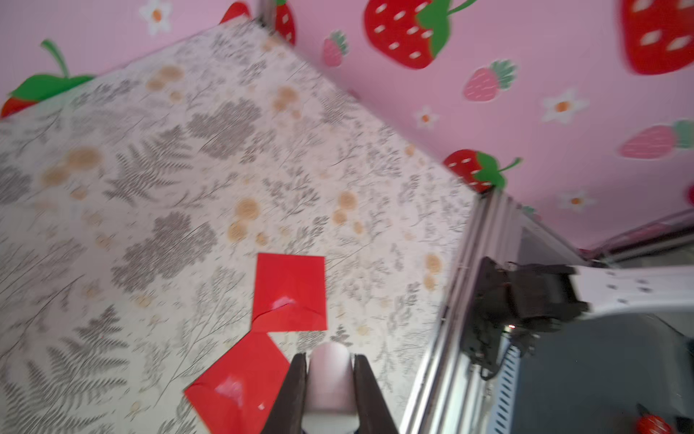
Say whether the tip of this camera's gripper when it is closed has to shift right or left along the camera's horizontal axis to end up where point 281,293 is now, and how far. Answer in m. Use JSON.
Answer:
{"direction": "left", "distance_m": 0.084}

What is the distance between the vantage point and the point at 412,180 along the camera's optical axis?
0.542m

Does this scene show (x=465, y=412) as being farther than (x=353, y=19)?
No

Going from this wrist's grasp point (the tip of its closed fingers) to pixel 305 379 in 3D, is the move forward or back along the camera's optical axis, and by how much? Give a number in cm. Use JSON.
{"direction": "back", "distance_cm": 1.7}

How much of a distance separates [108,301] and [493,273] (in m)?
0.586

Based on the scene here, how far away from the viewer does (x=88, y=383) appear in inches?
10.40

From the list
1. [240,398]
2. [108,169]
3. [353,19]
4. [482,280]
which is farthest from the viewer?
[353,19]

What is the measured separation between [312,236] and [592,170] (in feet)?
1.797

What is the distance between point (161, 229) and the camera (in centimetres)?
34.6

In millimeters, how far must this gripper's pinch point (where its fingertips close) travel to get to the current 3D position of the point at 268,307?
275

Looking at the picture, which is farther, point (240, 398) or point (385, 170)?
point (385, 170)

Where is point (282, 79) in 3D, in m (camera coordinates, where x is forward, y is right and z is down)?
(0.553, -0.128, -0.311)

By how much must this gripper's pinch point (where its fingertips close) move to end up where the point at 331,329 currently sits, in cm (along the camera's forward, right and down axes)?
(26.5, -1.1, 9.4)

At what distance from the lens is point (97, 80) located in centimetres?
39.8

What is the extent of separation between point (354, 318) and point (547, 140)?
49.3 cm

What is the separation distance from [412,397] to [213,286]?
0.321m

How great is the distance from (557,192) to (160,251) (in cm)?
75.1

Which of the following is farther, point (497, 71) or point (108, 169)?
point (497, 71)

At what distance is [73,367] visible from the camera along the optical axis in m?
0.265

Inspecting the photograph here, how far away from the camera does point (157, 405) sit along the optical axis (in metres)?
0.274

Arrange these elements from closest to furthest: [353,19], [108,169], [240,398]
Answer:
1. [240,398]
2. [108,169]
3. [353,19]

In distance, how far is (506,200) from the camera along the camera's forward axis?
580 millimetres

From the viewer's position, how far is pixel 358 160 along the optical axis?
20.41 inches

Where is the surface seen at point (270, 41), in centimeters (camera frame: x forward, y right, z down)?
(59.7, -16.6, -42.4)

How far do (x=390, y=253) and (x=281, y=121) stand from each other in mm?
332

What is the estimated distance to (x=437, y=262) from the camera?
1.526 feet

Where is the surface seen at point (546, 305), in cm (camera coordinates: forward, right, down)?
(33.3, 28.6, 10.3)
